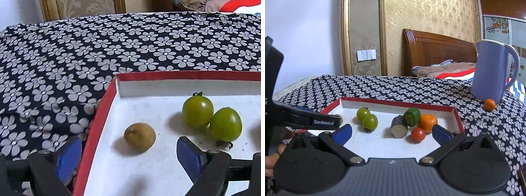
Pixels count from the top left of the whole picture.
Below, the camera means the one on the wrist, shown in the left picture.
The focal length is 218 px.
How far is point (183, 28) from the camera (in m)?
0.46
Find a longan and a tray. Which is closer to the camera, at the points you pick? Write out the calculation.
Longan: at (140, 136), depth ≈ 20.1 cm
Tray: at (219, 76), depth ≈ 24.9 cm
Compare the depths: 20.1 < 24.9
Answer: longan
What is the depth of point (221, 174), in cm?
7.6
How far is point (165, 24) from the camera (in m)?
0.48
